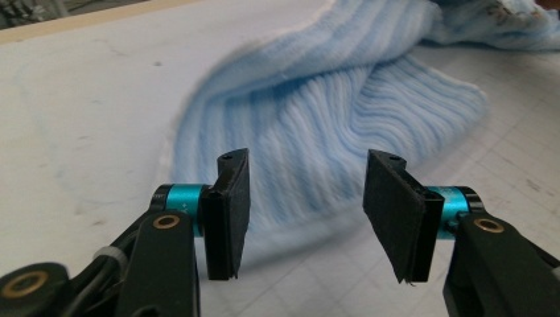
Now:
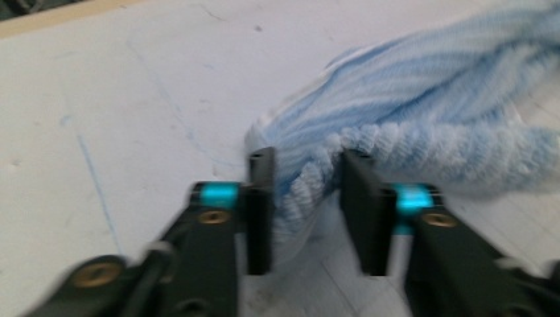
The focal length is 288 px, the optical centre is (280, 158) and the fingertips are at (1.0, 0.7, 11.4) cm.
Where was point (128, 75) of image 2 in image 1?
[5, 112]
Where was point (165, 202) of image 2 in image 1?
[15, 246]
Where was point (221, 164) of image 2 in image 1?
[87, 202]
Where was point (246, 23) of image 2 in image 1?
[147, 58]
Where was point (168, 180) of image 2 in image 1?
[23, 222]
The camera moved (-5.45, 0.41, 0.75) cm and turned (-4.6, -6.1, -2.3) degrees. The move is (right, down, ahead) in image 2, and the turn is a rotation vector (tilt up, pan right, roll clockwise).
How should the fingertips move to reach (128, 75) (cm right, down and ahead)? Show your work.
Match in image 1: (5, 112)
Lens distortion: small
Corrected for the turn = (5, 112) rotated by (4.6, 6.1, 2.3) degrees = (57, 83)
Shift in x = 57 - 128 = -71 px
Pixels from centre = 57 - 280 = -223 px
Depth = (focal length * move right - pixels from centre * move ahead) / shift = (288 * (-5.45) - (-223) * 0.75) / (-71) = (-1569.6 - (-167.25)) / (-71) = -1402.35 / (-71) = 19.8 cm
Right of the camera = (x - centre x) * depth / focal length = (128 - 280) * 19.8 / 288 = -10.4 cm
Down from the camera = (y - centre y) * depth / focal length = (75 - 158) * 19.8 / 288 = -5.7 cm
From the fingertips = (right, down, depth) - fingertips = (-10.4, -5.7, 19.8) - (1.0, 0.7, 11.4) = (-11.4, -6.4, 8.4) cm
Between the fingers? no
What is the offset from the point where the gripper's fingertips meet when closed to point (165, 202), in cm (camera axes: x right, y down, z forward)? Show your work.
Match in image 1: (15, 246)
Lens distortion: small
Corrected for the turn = (15, 246) rotated by (4.6, 6.1, 2.3) degrees = (68, 206)
Shift in x = 68 - 165 = -97 px
Pixels from centre = 68 - 280 = -212 px
Depth = (focal length * move right - pixels from centre * move ahead) / shift = (288 * (-5.45) - (-212) * 0.75) / (-97) = (-1569.6 - (-159)) / (-97) = -1410.6 / (-97) = 14.5 cm
Right of the camera = (x - centre x) * depth / focal length = (165 - 280) * 14.5 / 288 = -5.8 cm
Down from the camera = (y - centre y) * depth / focal length = (202 - 158) * 14.5 / 288 = 2.2 cm
From the fingertips = (right, down, depth) - fingertips = (-5.8, 2.2, 14.5) - (1.0, 0.7, 11.4) = (-6.8, 1.5, 3.1) cm
Between the fingers? no
